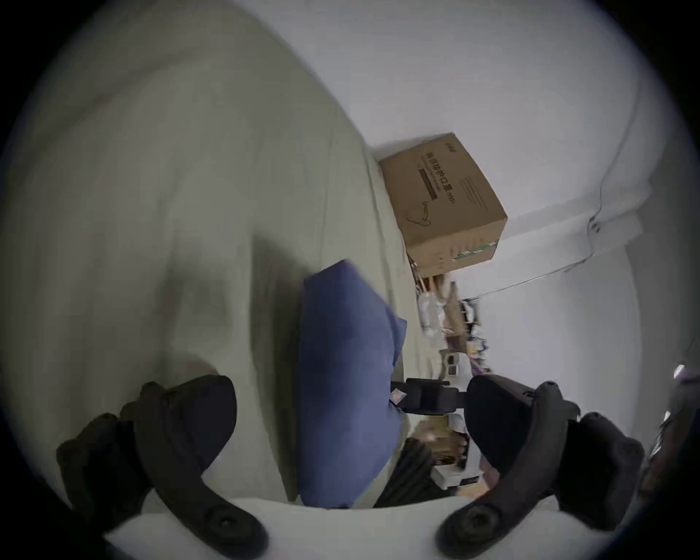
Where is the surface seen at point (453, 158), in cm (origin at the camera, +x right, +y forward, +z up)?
(51.9, 84.3, 61.8)

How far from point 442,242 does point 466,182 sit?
32.0 cm

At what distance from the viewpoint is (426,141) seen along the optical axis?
927 mm

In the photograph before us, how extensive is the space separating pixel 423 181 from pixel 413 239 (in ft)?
1.04

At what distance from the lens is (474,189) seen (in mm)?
774

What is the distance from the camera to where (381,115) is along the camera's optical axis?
2.639 ft

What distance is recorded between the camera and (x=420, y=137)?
95.1 centimetres

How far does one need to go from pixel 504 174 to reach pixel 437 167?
2.905ft

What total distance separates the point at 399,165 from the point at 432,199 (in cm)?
29.3

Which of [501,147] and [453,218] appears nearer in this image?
[453,218]

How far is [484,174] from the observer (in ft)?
4.04

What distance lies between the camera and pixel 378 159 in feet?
3.46

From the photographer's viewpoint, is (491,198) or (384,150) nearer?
(491,198)

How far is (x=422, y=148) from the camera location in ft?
3.05

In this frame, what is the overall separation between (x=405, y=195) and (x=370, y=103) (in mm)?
487

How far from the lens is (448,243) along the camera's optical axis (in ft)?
2.86

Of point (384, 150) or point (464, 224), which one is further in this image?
point (384, 150)

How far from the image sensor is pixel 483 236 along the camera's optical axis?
831 millimetres

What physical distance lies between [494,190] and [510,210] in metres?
0.55

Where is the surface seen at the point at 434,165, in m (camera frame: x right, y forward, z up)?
(0.421, 0.882, 0.579)

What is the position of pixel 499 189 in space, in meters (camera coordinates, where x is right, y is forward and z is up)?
(1.289, 1.379, 0.790)
